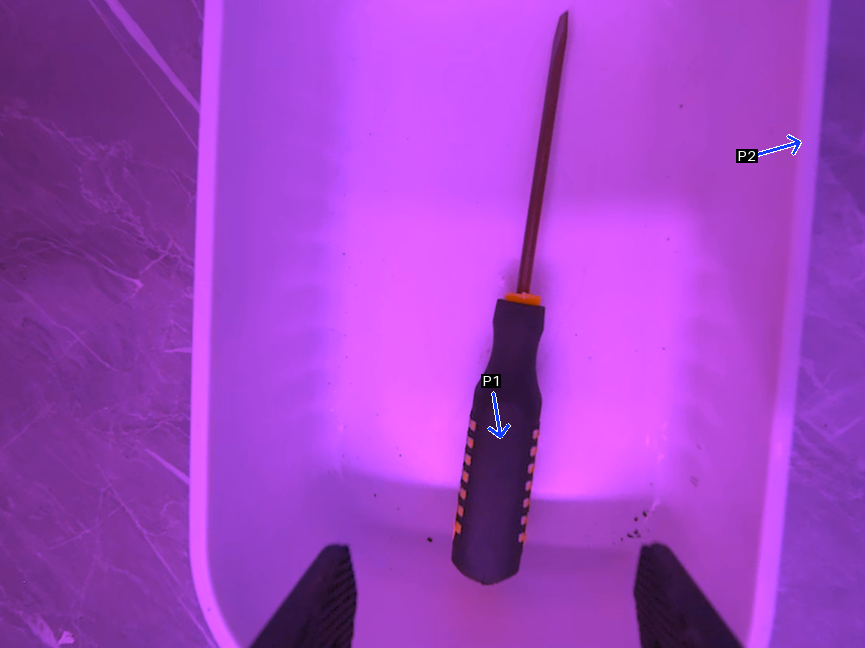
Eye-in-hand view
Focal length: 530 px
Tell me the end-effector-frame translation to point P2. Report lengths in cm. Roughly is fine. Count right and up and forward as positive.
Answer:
7, 6, 7
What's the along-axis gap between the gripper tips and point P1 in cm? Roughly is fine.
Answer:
7
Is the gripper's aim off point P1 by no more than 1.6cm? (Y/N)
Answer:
N
